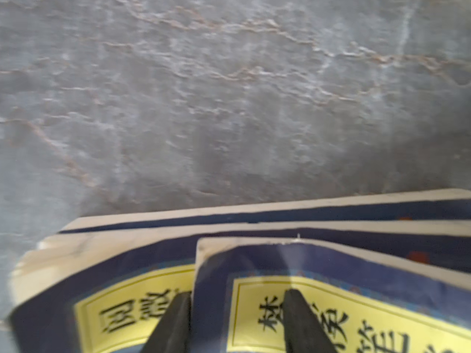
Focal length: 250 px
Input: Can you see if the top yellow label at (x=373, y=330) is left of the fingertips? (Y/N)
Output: N
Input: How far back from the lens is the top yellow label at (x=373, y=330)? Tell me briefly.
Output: 0.087 metres.
